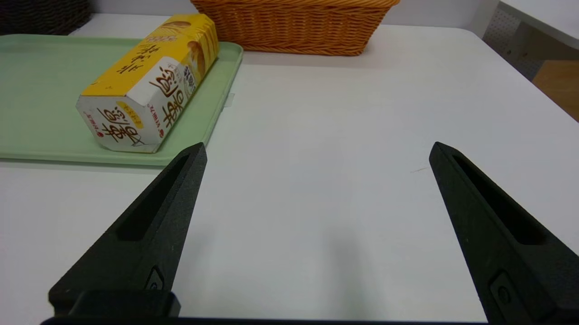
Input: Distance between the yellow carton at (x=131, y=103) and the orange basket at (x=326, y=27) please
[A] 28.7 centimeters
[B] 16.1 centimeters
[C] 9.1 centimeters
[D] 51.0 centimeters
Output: A
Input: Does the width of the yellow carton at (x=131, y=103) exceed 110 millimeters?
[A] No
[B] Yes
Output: A
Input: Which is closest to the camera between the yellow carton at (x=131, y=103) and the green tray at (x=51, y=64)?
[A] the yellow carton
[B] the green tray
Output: A
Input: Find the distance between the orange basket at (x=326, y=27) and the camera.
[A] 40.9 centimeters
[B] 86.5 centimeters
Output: A
